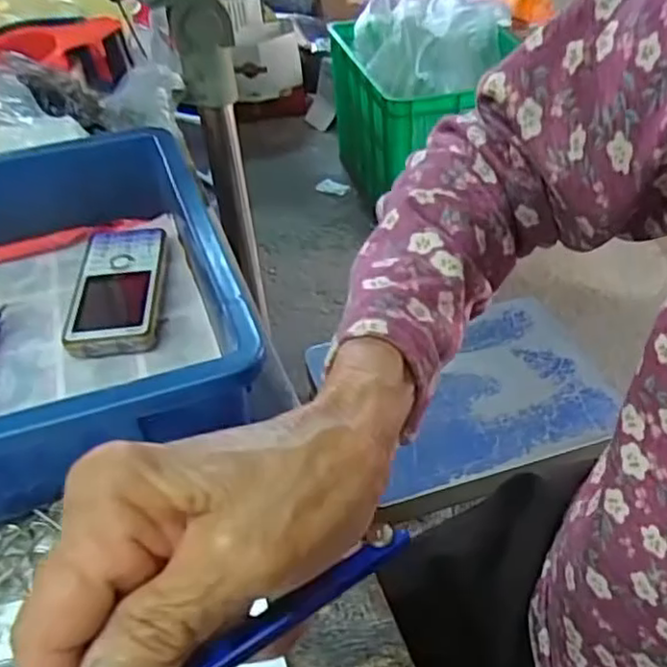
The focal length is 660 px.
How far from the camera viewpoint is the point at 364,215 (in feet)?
7.00

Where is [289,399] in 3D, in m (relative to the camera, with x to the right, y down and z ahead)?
(-0.024, 0.043, 0.412)

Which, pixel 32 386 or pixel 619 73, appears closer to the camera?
pixel 619 73

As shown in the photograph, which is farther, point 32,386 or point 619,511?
point 32,386

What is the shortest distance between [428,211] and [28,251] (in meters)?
0.39

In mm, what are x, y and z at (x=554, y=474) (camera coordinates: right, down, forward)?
(158, 101, 445)

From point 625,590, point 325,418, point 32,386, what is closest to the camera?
point 325,418

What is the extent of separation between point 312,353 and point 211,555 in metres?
1.19

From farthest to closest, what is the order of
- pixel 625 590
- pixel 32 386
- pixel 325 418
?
1. pixel 32 386
2. pixel 625 590
3. pixel 325 418

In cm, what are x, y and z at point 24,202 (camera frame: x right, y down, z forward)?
(-22.9, -9.4, 55.3)

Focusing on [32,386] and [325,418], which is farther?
[32,386]

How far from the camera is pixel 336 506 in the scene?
0.17 m

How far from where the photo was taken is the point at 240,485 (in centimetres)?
16.4

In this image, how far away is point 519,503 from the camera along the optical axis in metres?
0.44

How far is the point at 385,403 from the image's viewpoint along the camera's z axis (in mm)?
204

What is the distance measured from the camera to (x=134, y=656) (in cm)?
15.8

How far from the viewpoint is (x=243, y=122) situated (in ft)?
8.47

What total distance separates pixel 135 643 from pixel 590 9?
0.867 feet

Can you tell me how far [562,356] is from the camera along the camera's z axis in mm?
1286

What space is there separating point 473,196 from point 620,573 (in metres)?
0.17

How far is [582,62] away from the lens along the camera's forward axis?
259 mm

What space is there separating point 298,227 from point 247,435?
193.5 cm

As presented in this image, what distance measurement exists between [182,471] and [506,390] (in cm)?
109.0
